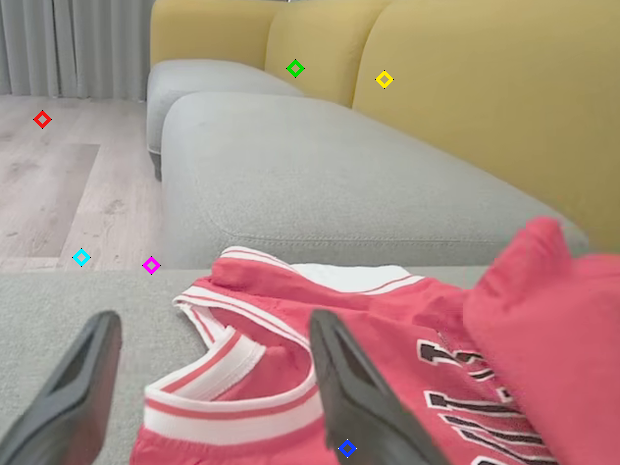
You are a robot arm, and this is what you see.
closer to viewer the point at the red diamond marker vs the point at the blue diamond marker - the point at the blue diamond marker
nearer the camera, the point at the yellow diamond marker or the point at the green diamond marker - the point at the yellow diamond marker
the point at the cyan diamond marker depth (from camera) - 1114 mm
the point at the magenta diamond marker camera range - 1129 mm
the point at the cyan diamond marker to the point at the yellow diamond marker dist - 964 mm
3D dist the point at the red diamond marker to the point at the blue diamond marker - 2873 mm
